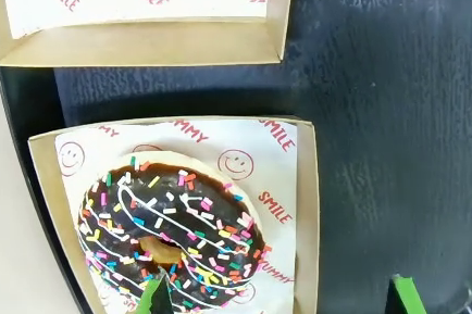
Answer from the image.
**Question:** 0.14 m of clearance, enough for the chocolate donut at pixel <160, 198>?
**Answer:** yes

**Question:** Give me the direct distance from the tray at pixel <438, 64> to the chocolate donut at pixel <160, 198>.
**Answer:** Straight line: 0.140 m.

**Question:** what depth is the chocolate donut at pixel <160, 198> at
**Answer:** Close to 0.167 m.

**Question:** What distance separates the tray at pixel <438, 64> from the camera?
**Answer:** 0.168 m or so.

